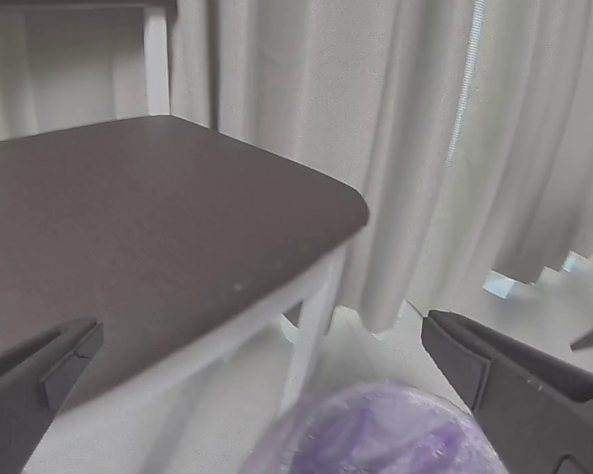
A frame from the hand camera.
Q: The point at (119, 388) or the point at (351, 392): which one is farther away from the camera?
A: point at (351, 392)
Q: I want to know how far the point at (467, 94) is from the camera. Report lengths in m. Digits only.
A: 0.574
Q: By what amount is the point at (412, 3) deeper than the point at (61, 194) in m? Digits only.
A: 0.190
Q: Which is further off, the point at (359, 342) or the point at (359, 389)?
A: point at (359, 342)
